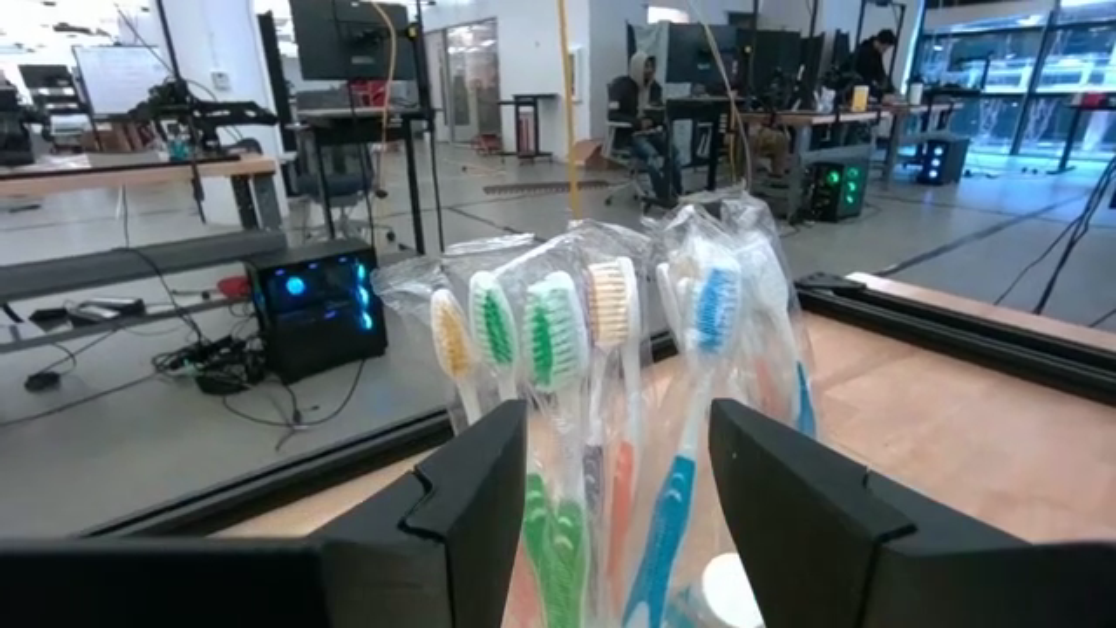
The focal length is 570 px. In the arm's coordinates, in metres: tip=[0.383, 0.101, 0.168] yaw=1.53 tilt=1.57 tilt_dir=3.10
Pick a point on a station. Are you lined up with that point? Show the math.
Station: at (600, 410)
Going straight down, the gripper lands: below the image
Offset right in the image ≈ 0.003 m
Offset up in the image ≈ 0.061 m
Image right, in the arm's axes = (cos(yaw), sin(yaw)) = (cos(1.53), sin(1.53)) = (0.041, 0.999)
Image up, in the arm's axes = (-sin(yaw), cos(yaw)) = (-0.999, 0.041)
Move = offset right * image right + offset up * image up = 0.003 * (0.041, 0.999) + 0.061 * (-0.999, 0.041) = (-0.061, 0.005) m
Goal = tip + move = (0.383, 0.101) + (-0.061, 0.005) = (0.322, 0.106) m
Distance to move = sqrt((-0.061)^2 + 0.005^2) = 0.061 m
Lined up (within 0.02 m)? 0.061 >= 0.02, so no
